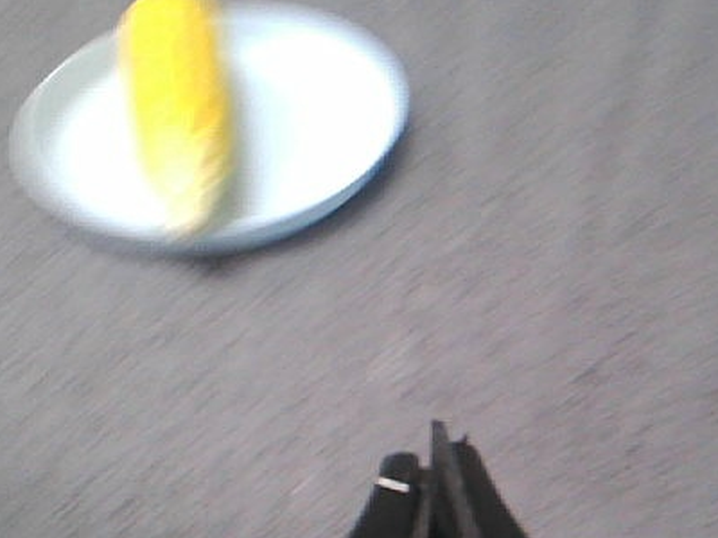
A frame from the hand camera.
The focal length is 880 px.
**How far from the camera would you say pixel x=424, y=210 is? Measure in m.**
0.433 meters.

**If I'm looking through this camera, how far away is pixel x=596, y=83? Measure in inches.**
The camera is 20.2 inches from pixel x=596, y=83.

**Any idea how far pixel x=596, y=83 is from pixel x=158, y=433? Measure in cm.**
Roughly 32.6 centimeters in a straight line.

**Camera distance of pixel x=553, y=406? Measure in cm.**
About 34.3 centimeters.

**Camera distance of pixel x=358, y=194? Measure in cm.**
Pixel x=358, y=194 sits about 44.3 centimeters away.

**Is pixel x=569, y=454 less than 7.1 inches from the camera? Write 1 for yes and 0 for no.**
0

